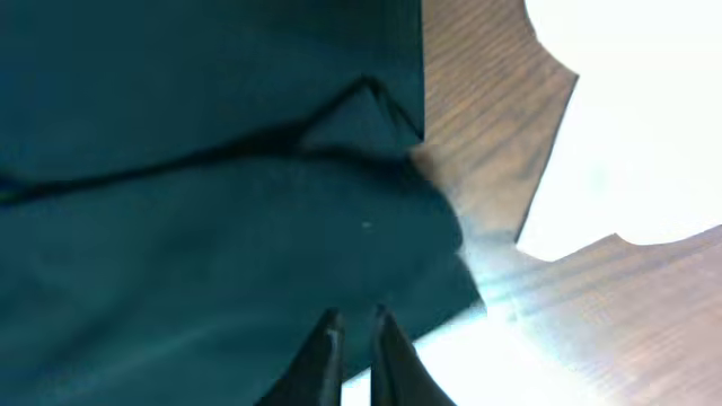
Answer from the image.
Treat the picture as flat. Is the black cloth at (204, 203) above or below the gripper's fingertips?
above
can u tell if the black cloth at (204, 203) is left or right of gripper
left
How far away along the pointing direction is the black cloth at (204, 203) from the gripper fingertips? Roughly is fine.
6 in
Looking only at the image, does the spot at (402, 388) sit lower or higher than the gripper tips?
lower
